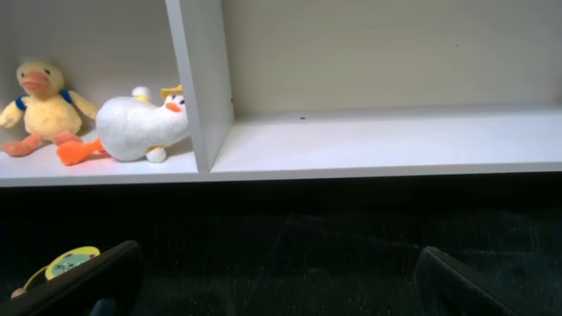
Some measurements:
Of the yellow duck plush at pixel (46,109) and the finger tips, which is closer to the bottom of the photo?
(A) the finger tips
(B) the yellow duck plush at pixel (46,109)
(A) the finger tips
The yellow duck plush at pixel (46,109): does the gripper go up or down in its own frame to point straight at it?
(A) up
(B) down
(B) down
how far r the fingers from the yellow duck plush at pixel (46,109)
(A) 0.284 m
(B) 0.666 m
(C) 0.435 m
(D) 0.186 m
(C) 0.435 m
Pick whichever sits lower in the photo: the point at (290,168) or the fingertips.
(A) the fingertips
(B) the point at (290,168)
(A) the fingertips
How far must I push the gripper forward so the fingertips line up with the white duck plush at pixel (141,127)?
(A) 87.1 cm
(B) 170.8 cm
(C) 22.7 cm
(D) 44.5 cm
(C) 22.7 cm
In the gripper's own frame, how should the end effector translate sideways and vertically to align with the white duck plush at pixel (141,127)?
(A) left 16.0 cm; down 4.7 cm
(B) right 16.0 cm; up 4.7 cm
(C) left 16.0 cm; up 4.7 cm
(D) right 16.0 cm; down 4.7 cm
(A) left 16.0 cm; down 4.7 cm
